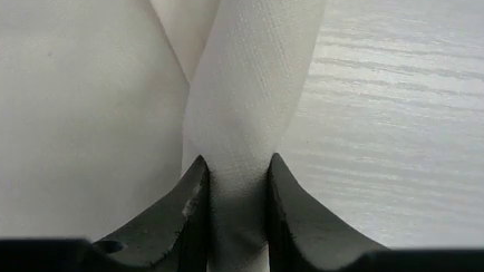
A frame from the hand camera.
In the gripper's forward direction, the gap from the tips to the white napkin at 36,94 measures 2.8 centimetres.
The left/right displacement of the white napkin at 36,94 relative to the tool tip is 7.5 centimetres to the left.
